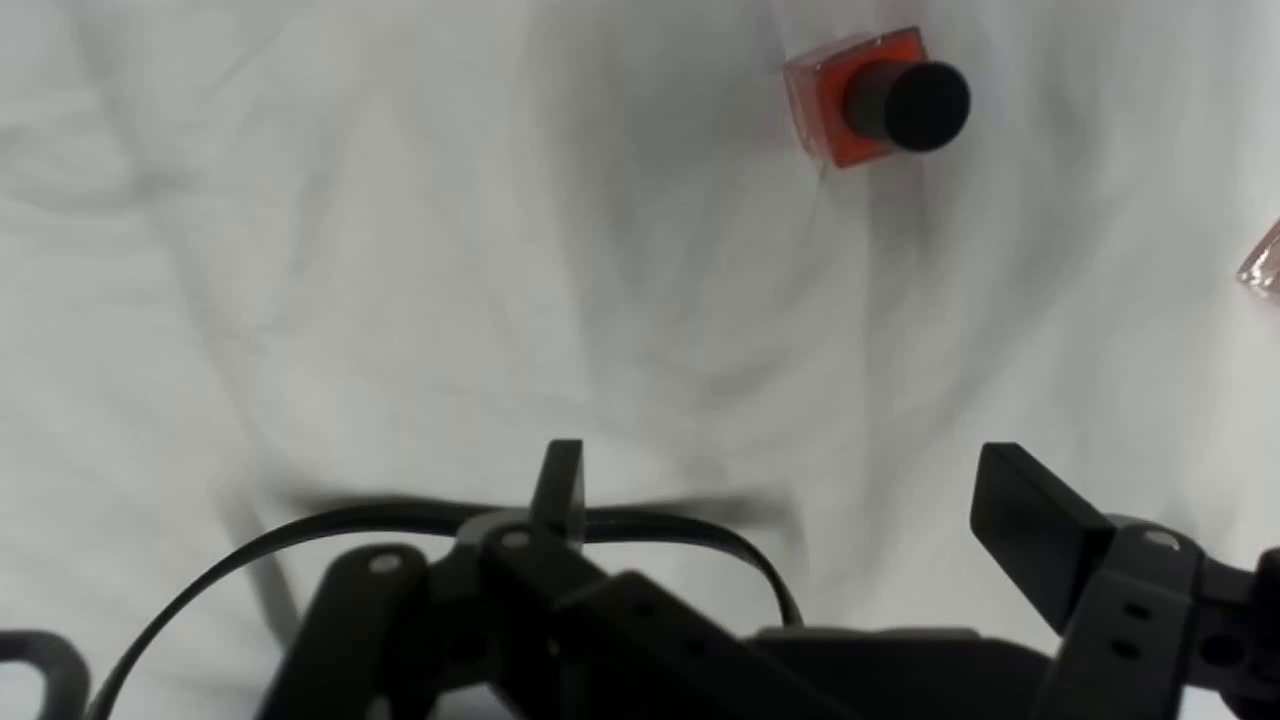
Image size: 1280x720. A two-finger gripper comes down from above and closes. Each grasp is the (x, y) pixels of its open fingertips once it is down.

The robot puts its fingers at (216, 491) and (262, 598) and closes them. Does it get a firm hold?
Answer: Yes

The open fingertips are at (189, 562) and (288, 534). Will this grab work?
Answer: No

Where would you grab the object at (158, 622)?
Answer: [[212, 518], [262, 577]]

